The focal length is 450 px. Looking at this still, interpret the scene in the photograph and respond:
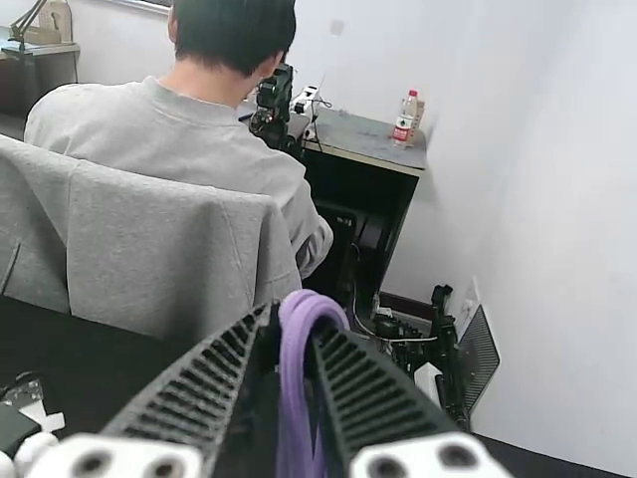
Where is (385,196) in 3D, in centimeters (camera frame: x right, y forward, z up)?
(31.9, 195.8, 15.9)

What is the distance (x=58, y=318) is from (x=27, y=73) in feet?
5.270

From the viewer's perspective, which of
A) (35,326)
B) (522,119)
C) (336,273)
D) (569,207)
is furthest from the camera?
(336,273)

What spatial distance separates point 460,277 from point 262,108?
1176 mm

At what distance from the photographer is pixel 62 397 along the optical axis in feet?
1.601

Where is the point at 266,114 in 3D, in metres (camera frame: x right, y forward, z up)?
(-0.124, 1.186, 0.315)

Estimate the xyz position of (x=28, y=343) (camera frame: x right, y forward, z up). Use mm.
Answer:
(-346, 545, -134)

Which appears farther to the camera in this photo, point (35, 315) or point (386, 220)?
point (386, 220)

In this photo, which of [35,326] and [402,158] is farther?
[402,158]

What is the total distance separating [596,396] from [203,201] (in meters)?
0.790

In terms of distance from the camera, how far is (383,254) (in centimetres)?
205.4

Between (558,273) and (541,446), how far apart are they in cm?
39.0

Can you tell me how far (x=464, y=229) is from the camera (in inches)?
73.76

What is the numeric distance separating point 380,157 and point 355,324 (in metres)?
0.748

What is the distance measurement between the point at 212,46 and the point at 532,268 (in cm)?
99.7

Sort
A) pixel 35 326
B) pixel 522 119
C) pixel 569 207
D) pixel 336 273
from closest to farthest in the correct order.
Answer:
pixel 35 326 < pixel 569 207 < pixel 522 119 < pixel 336 273

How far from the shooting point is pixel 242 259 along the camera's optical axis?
631 mm

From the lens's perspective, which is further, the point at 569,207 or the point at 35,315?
the point at 569,207

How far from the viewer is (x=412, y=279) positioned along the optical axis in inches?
80.27

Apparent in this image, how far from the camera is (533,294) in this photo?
3.867 ft

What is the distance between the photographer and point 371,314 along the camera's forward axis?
2036mm

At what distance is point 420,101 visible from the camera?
72.09 inches

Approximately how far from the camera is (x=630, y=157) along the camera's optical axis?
34.60 inches
